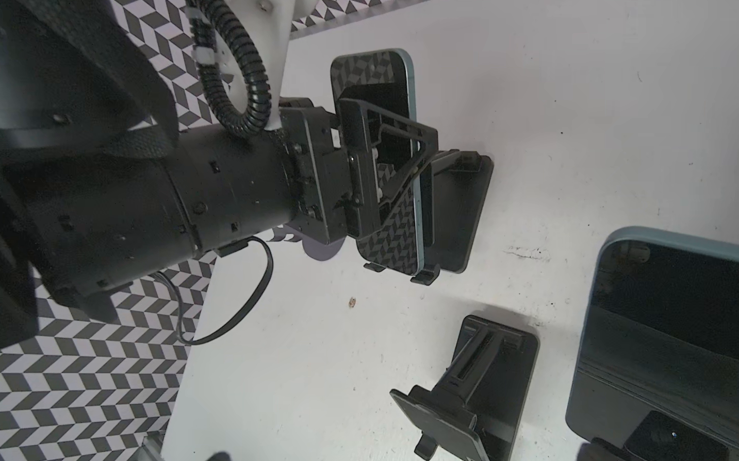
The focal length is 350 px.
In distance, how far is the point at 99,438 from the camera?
0.533 meters

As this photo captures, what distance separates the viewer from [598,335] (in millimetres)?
144

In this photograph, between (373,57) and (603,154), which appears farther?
(603,154)

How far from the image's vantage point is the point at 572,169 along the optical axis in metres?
0.301

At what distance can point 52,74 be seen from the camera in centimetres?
12.0

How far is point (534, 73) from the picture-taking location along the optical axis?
35.2cm

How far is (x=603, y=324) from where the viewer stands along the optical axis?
14.0cm

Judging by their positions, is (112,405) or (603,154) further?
(112,405)

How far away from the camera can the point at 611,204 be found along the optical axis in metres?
0.275

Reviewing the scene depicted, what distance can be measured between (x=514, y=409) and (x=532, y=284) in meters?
0.100

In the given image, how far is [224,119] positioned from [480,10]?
360 millimetres

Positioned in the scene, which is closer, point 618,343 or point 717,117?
point 618,343

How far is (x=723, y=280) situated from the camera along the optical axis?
0.339 feet

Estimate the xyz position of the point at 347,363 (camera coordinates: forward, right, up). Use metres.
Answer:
(0.381, -0.023, -0.145)

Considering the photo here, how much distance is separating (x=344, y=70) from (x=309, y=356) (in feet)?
1.009

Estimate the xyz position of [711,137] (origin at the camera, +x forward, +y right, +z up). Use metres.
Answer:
(0.250, 0.253, 0.065)
